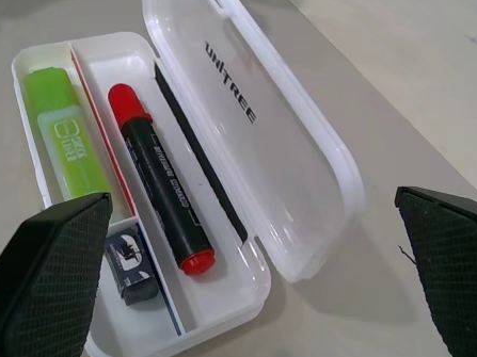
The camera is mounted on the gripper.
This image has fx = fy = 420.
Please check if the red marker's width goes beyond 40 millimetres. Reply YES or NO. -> NO
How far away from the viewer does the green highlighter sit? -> 222 millimetres
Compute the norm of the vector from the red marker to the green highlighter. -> 56 millimetres
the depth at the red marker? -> 212 millimetres
